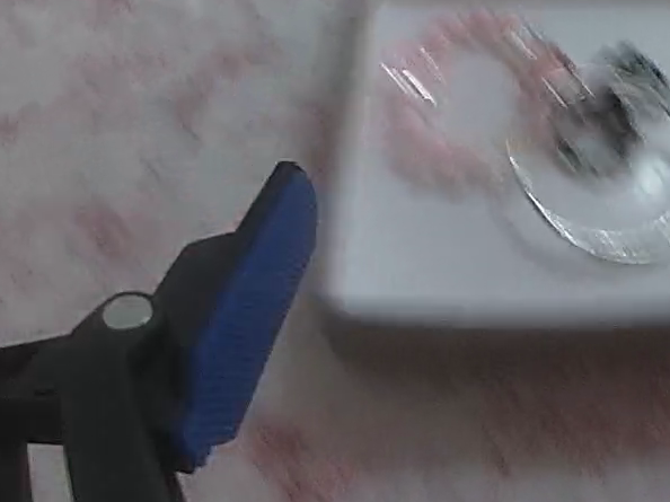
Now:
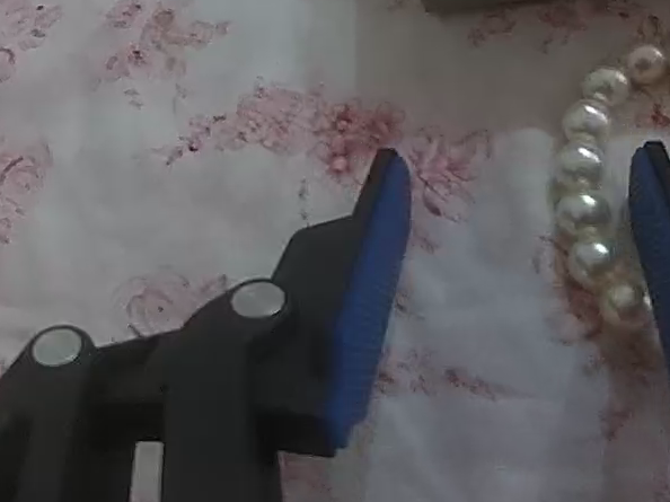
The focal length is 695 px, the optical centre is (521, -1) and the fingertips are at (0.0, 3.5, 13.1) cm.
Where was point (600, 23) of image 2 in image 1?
[472, 390]
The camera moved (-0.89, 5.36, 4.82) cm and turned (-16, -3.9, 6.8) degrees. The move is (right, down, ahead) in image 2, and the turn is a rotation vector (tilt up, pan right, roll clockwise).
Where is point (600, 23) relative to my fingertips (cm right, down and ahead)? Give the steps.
Same point in image 1: (472, 390)
Lens distortion: too large to triangulate
Depth ≈ 15.2 cm
Right of the camera = (x − centre x) × depth ÷ focal length = (600 − 521) × 15.2 ÷ 695 = 1.7 cm
Down from the camera = (y − centre y) × depth ÷ focal length = (23 − (-1)) × 15.2 ÷ 695 = 0.5 cm
From the fingertips = (right, down, depth) − fingertips = (1.7, 0.5, 15.2) − (0.0, 3.5, 13.1) = (1.7, -3.0, 2.1) cm
Would the fingertips close on that exact spot? no
